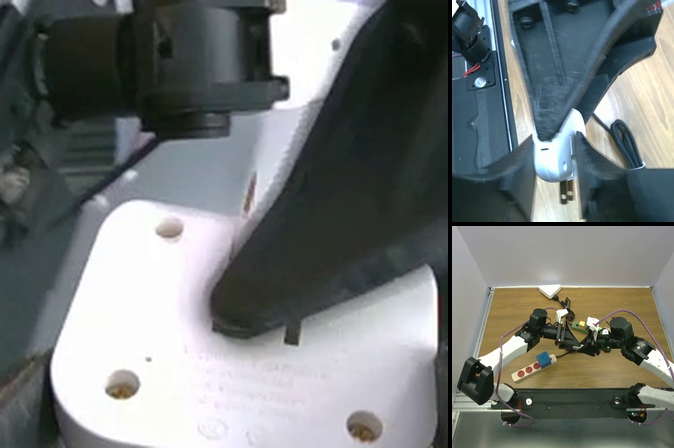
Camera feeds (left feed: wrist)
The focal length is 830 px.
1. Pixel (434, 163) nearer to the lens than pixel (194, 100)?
yes
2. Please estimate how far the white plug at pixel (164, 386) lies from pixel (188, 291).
Roughly 1.9 centimetres in a straight line.
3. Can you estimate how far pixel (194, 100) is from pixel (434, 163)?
It comes to 30.8 centimetres.
